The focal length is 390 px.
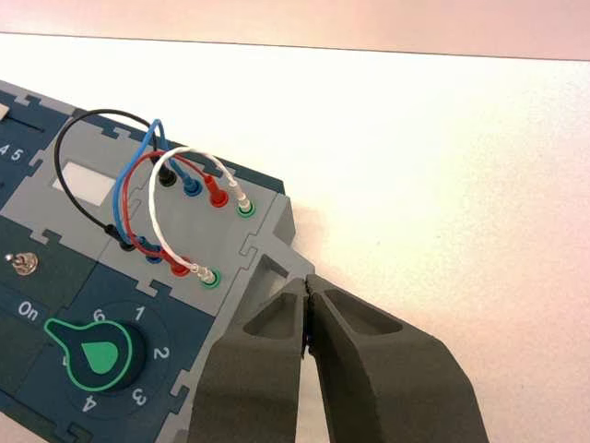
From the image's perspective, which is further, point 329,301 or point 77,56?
point 77,56

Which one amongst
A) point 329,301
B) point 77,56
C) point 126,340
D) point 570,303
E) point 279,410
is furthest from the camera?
point 77,56

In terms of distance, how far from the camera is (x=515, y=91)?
0.406 metres

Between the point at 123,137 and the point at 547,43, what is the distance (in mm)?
421

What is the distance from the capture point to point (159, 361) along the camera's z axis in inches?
9.77

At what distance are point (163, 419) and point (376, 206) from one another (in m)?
0.246

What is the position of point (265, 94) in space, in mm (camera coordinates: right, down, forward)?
(-32, -140, 430)

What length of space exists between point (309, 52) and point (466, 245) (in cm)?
27.2

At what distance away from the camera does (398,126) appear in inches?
15.79

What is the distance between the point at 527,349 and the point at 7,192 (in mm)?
433

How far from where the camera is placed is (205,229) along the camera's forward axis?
0.282 metres

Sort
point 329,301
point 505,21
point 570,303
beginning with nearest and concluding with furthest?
point 329,301 < point 570,303 < point 505,21

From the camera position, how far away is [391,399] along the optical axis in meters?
0.071

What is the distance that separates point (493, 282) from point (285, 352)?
0.308 meters

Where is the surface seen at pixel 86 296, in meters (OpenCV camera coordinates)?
(-0.145, 0.052, 0.268)

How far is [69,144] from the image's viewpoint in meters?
0.318

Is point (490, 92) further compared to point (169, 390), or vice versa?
point (490, 92)

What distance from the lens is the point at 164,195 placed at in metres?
0.294

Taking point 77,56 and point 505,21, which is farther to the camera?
point 77,56

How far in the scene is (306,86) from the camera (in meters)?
0.430

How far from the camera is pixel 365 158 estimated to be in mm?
391

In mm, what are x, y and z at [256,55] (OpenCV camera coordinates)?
(-45, -193, 453)

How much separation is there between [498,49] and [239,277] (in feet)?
1.204
